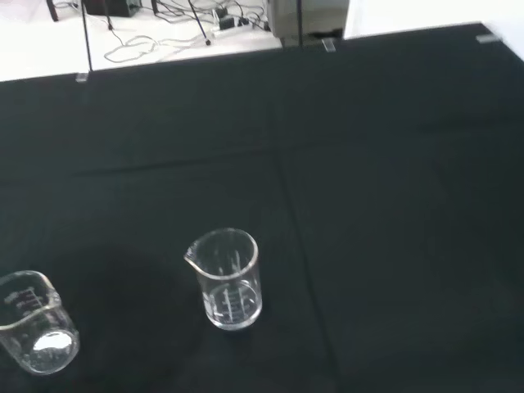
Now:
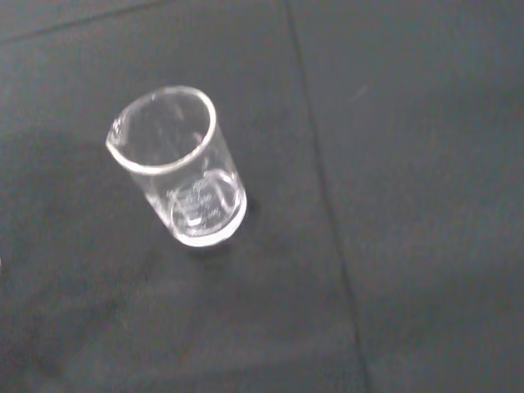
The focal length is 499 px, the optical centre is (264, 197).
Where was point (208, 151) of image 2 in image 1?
[253, 268]
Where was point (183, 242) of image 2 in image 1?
[219, 327]
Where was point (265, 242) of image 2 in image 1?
[275, 330]
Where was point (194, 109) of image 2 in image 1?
[241, 242]
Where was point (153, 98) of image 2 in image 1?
[217, 233]
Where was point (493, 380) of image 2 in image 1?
out of view
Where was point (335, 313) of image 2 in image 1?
[321, 377]
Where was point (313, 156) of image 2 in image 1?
[306, 275]
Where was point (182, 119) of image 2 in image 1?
[232, 247]
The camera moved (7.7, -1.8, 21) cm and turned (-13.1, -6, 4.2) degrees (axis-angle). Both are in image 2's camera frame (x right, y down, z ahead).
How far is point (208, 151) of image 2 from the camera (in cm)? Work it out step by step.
Match in image 1: (253, 268)
Lens distortion: small
Corrected for the turn = (253, 268) rotated by (13.1, 6, -4.2) degrees = (306, 152)
Parallax in x = 306 - 208 = 98 px
Pixels from centre = 306 - 264 = 42 px
Depth = (focal length · move right - pixels from centre · move ahead) / parallax = (499 · 7.7 - 42 · 21) / 98 = (3842.3 - 882) / 98 = 2960.3 / 98 = 30.2 cm
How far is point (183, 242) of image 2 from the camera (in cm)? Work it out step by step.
Match in image 1: (219, 327)
Lens distortion: small
Corrected for the turn = (219, 327) rotated by (13.1, 6, -4.2) degrees = (277, 211)
Parallax in x = 277 - 183 = 94 px
Pixels from centre = 277 - 264 = 13 px
Depth = (focal length · move right - pixels from centre · move ahead) / parallax = (499 · 7.7 - 13 · 21) / 94 = (3842.3 - 273) / 94 = 3569.3 / 94 = 38.0 cm
